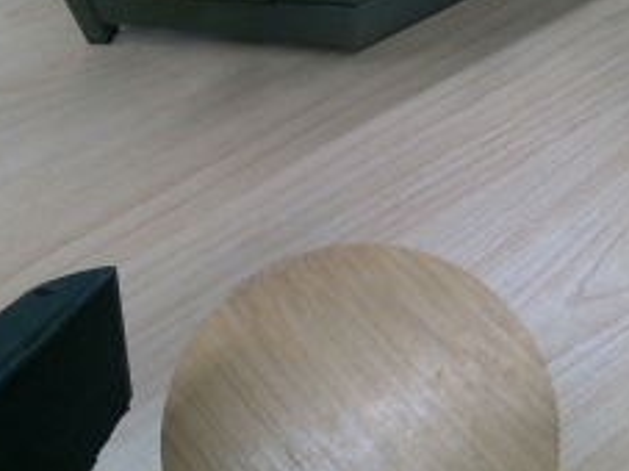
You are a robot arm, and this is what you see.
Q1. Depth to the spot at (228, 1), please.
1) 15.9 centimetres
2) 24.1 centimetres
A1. 2) 24.1 centimetres

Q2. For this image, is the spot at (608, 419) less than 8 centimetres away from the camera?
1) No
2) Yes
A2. 1) No

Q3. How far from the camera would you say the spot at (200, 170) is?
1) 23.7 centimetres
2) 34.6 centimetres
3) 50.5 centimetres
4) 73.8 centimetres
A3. 1) 23.7 centimetres

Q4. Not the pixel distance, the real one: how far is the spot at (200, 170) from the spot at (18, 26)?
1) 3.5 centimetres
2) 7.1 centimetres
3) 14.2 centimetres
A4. 3) 14.2 centimetres

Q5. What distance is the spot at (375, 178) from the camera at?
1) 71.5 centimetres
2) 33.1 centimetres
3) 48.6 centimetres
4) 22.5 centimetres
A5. 4) 22.5 centimetres

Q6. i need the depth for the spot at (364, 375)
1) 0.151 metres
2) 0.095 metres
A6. 2) 0.095 metres

